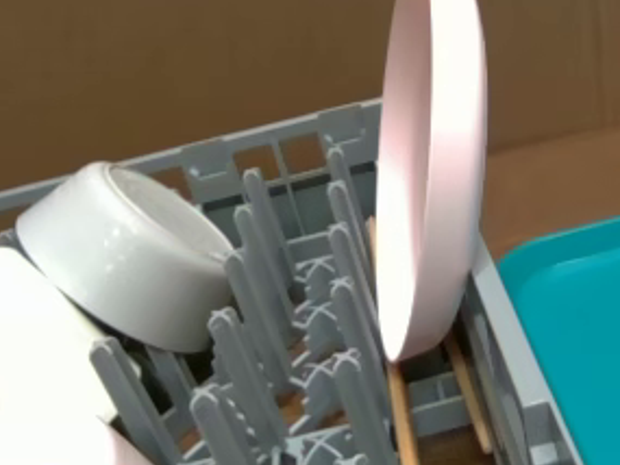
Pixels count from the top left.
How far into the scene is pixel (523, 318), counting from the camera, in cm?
I'd estimate 38.7 cm.
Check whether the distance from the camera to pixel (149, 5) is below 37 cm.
no
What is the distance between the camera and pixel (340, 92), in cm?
Estimated at 59.2 cm.
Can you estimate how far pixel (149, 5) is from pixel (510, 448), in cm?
Roughly 45.6 cm in a straight line.
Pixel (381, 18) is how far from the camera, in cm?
The camera is 56.0 cm from pixel (381, 18).
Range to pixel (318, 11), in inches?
It's 22.1 in away.
